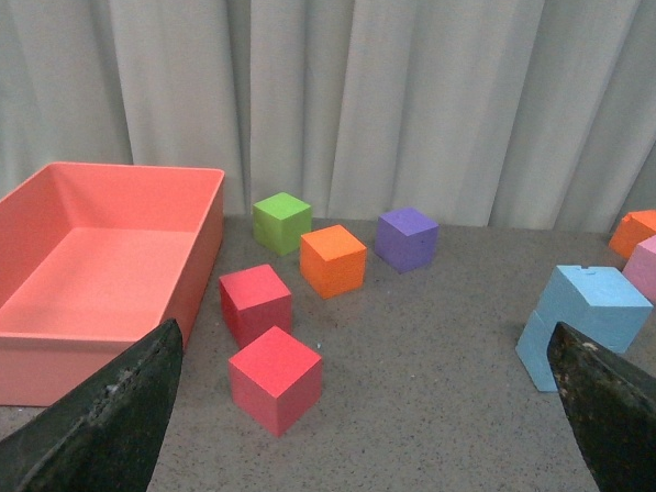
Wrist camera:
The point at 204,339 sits 0.481 m from the camera.
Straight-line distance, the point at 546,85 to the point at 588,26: 0.081 m.
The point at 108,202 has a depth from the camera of 0.635 m.
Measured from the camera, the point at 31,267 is 0.556 m away.
